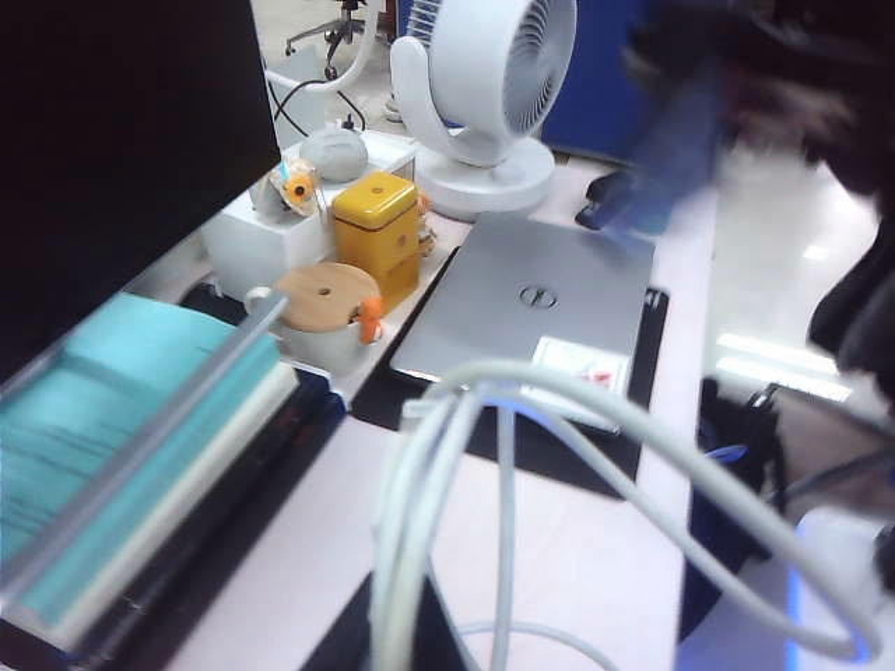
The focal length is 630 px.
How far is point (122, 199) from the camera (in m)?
0.422
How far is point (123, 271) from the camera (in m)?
0.442
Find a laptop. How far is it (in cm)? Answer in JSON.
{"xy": [539, 299], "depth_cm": 71.4}
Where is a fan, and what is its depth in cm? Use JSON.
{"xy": [484, 84], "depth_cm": 72.9}
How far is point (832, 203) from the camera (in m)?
2.450
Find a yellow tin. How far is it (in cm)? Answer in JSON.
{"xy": [376, 222], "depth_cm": 63.8}
